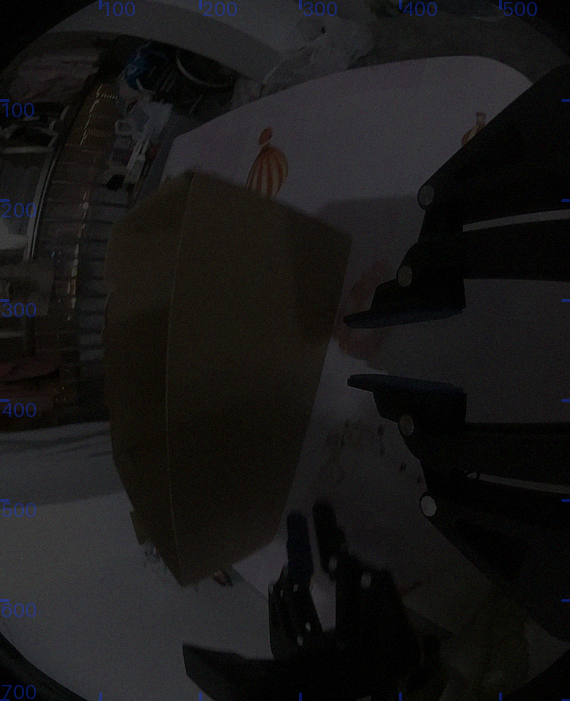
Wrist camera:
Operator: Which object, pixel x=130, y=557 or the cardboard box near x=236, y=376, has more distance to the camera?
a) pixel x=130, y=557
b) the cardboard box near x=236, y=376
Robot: a)
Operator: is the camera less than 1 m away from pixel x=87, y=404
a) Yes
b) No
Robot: b)
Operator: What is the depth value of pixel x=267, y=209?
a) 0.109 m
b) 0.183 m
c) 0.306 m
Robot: a)
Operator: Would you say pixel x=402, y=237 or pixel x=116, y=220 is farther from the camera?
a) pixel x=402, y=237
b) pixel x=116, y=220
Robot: b)
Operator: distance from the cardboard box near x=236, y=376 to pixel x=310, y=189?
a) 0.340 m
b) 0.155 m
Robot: b)
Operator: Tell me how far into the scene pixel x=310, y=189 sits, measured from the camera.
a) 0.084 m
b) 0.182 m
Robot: b)
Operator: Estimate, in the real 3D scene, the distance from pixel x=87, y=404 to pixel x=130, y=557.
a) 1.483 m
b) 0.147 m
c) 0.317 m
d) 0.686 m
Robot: a)
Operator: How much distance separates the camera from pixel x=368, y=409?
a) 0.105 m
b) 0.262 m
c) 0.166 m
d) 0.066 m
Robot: c)
